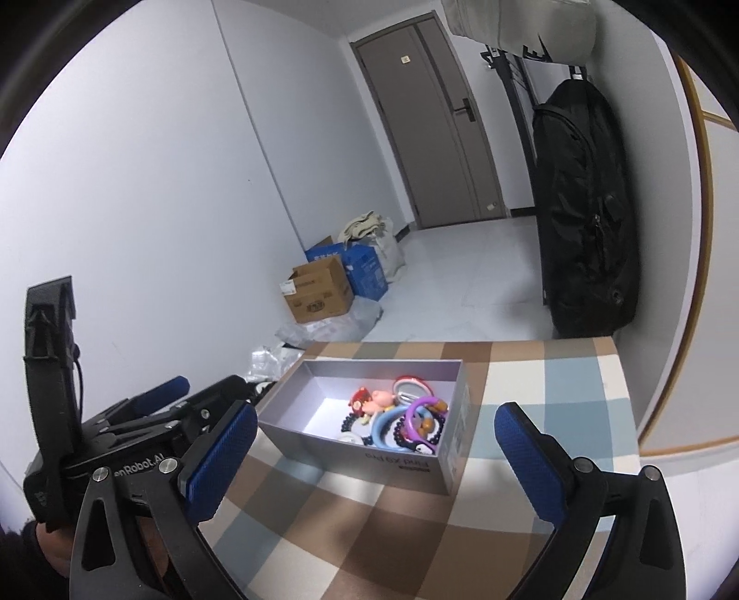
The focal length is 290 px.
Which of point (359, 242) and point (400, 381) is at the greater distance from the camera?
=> point (359, 242)
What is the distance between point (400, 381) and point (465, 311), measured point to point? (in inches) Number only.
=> 39.1
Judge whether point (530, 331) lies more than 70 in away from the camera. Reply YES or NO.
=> NO.
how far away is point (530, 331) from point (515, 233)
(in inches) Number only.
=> 46.1
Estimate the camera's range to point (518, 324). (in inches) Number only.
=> 39.0
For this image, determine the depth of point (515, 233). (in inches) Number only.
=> 71.1
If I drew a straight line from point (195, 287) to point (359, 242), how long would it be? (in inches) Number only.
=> 35.2
